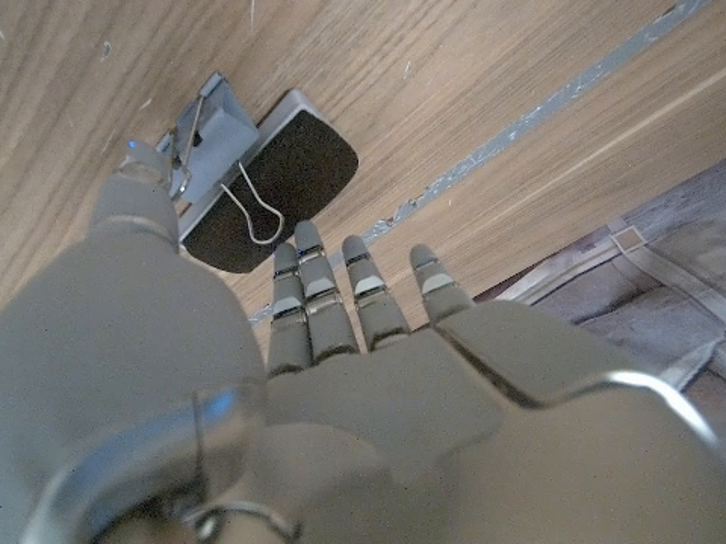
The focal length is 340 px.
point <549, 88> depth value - 251 millimeters
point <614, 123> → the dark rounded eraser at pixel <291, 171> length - 278 millimeters
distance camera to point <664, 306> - 428 millimeters
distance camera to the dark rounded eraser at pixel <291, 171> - 176 millimeters
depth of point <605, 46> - 242 millimeters
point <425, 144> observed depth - 243 millimeters
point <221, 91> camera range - 146 millimeters
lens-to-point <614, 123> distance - 310 millimeters
